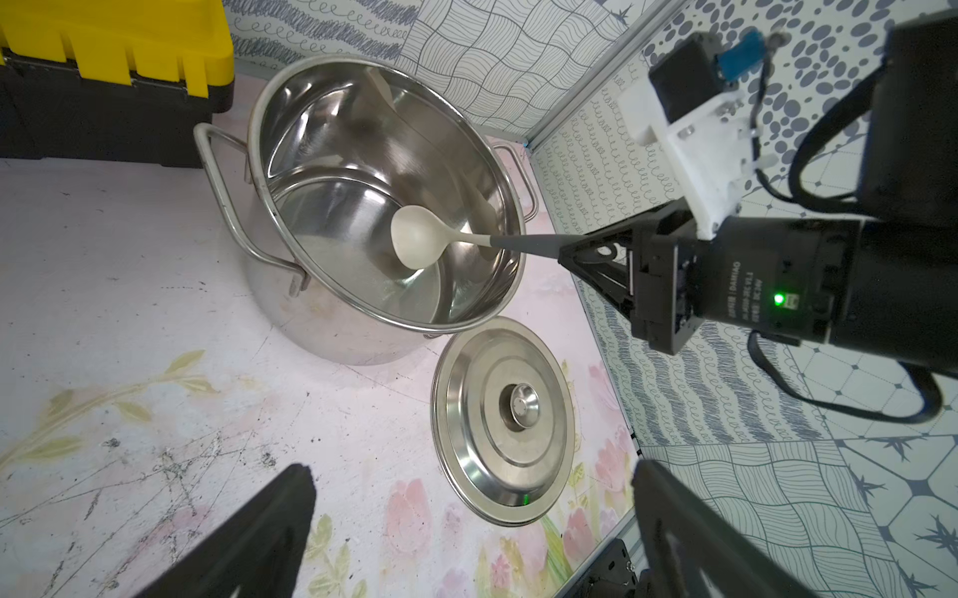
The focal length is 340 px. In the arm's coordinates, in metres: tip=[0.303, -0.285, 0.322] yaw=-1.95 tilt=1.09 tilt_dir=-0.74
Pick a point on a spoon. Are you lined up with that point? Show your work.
Spoon: at (420, 244)
Spot straight below the gripper: (293, 491)
Offset right in the image: about 0.079 m
Offset up in the image: about 0.260 m
Image right, in the arm's axes = (cos(yaw), sin(yaw)) = (cos(-1.95), sin(-1.95)) = (-0.370, -0.929)
Image up, in the arm's axes = (-sin(yaw), cos(yaw)) = (0.929, -0.370)
Move = offset right * image right + offset up * image up = 0.079 * (-0.370, -0.929) + 0.260 * (0.929, -0.370) = (0.212, -0.170) m
Target = tip + move = (0.303, -0.285) + (0.212, -0.170) = (0.515, -0.455) m
Length of the move = sqrt(0.212^2 + (-0.170)^2) = 0.272 m
Lined up (within 0.02 m)? 0.272 >= 0.02, so no
